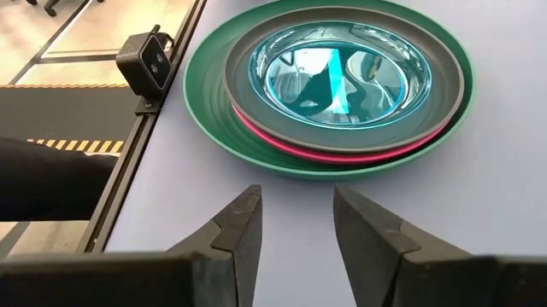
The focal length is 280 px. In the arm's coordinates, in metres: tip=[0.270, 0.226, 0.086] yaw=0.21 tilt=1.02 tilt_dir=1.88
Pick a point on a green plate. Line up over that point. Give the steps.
Green plate: pixel (214, 111)
Going straight down, the gripper lands at: (309, 266)
Offset right in the picture ≈ -0.075 m
Offset up in the picture ≈ 0.132 m
Picture right, in the arm's axes = (cos(yaw), sin(yaw)) = (cos(0.21), sin(0.21)) = (0.978, 0.208)
Picture up, in the arm's axes = (-sin(yaw), cos(yaw)) = (-0.208, 0.978)
Move = offset right × picture right + offset up × picture up = -0.075 × (0.978, 0.208) + 0.132 × (-0.208, 0.978) = (-0.101, 0.113) m
Target = tip + move = (0.270, 0.226) + (-0.101, 0.113) = (0.169, 0.339) m
Distance to move = √((-0.101)² + 0.113²) = 0.152 m
Lined up before the move (within 0.02 m)? 0.152 ≥ 0.02, so no
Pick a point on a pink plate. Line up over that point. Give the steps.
Pink plate: pixel (332, 158)
Going straight down, the gripper lands at: (309, 266)
Offset right in the picture ≈ 0.022 m
Offset up in the picture ≈ 0.063 m
Picture right, in the arm's axes = (cos(yaw), sin(yaw)) = (cos(0.21), sin(0.21)) = (0.978, 0.208)
Picture up, in the arm's axes = (-sin(yaw), cos(yaw)) = (-0.208, 0.978)
Move = offset right × picture right + offset up × picture up = 0.022 × (0.978, 0.208) + 0.063 × (-0.208, 0.978) = (0.008, 0.066) m
Target = tip + move = (0.270, 0.226) + (0.008, 0.066) = (0.278, 0.292) m
Distance to move = √(0.008² + 0.066²) = 0.066 m
Lined up before the move (within 0.02 m)? 0.066 ≥ 0.02, so no
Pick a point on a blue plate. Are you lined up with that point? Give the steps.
Blue plate: pixel (343, 72)
Going straight down, the gripper lands at: (309, 266)
Offset right in the picture ≈ 0.045 m
Offset up in the picture ≈ 0.169 m
Picture right, in the arm's axes = (cos(yaw), sin(yaw)) = (cos(0.21), sin(0.21)) = (0.978, 0.208)
Picture up, in the arm's axes = (-sin(yaw), cos(yaw)) = (-0.208, 0.978)
Move = offset right × picture right + offset up × picture up = 0.045 × (0.978, 0.208) + 0.169 × (-0.208, 0.978) = (0.009, 0.175) m
Target = tip + move = (0.270, 0.226) + (0.009, 0.175) = (0.279, 0.401) m
Distance to move = √(0.009² + 0.175²) = 0.175 m
Lined up (within 0.02 m)? 0.175 ≥ 0.02, so no
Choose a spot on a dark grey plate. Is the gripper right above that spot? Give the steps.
Dark grey plate: pixel (444, 94)
Going straight down, the gripper lands at: (309, 266)
Offset right in the picture ≈ 0.118 m
Offset up in the picture ≈ 0.122 m
Picture right, in the arm's axes = (cos(yaw), sin(yaw)) = (cos(0.21), sin(0.21)) = (0.978, 0.208)
Picture up, in the arm's axes = (-sin(yaw), cos(yaw)) = (-0.208, 0.978)
Move = offset right × picture right + offset up × picture up = 0.118 × (0.978, 0.208) + 0.122 × (-0.208, 0.978) = (0.090, 0.144) m
Target = tip + move = (0.270, 0.226) + (0.090, 0.144) = (0.360, 0.370) m
Distance to move = √(0.090² + 0.144²) = 0.170 m
Lined up (within 0.02 m)? 0.170 ≥ 0.02, so no
